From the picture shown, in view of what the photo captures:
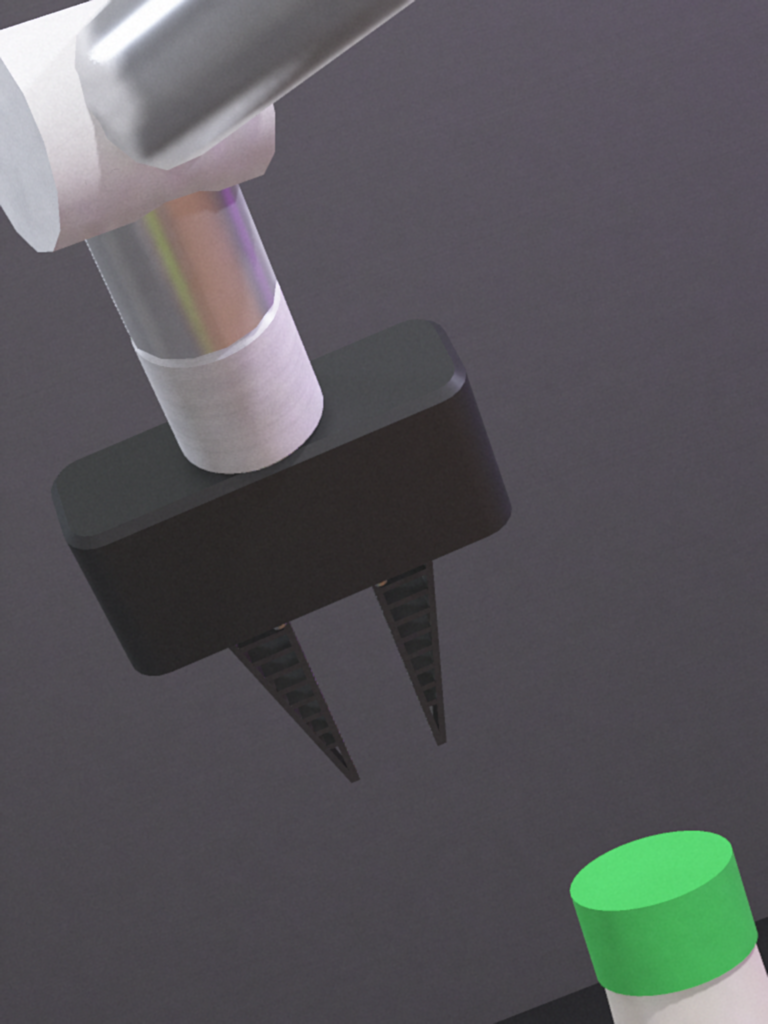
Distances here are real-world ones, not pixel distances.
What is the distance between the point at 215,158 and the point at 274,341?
6.9 centimetres

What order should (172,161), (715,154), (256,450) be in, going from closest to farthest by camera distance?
(172,161) < (256,450) < (715,154)

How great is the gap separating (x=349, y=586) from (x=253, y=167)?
0.509 ft

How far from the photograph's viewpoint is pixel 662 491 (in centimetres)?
270.3

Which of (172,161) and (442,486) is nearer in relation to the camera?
(172,161)

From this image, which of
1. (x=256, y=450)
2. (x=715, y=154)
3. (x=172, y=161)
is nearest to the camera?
(x=172, y=161)

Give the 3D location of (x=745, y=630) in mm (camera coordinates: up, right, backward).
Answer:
(-133, 407, -2751)

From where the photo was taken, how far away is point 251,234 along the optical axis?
67.3 centimetres

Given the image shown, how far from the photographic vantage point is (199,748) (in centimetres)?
265.1

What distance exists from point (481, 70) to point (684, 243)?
294mm

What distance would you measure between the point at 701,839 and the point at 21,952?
229.2 cm

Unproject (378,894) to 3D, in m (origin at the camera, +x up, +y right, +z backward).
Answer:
(-0.425, -0.006, -2.721)

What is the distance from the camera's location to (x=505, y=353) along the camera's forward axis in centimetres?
263.9

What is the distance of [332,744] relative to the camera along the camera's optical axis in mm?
819

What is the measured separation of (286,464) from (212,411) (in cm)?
3.3

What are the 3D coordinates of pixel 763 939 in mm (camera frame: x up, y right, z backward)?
(-484, 429, -2768)

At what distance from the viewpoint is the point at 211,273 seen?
661 mm

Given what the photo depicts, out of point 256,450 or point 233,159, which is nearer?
point 233,159

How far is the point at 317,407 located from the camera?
0.715m

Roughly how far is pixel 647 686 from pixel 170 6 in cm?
222.2

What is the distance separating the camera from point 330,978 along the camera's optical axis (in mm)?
2728

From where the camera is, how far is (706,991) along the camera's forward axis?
0.429m
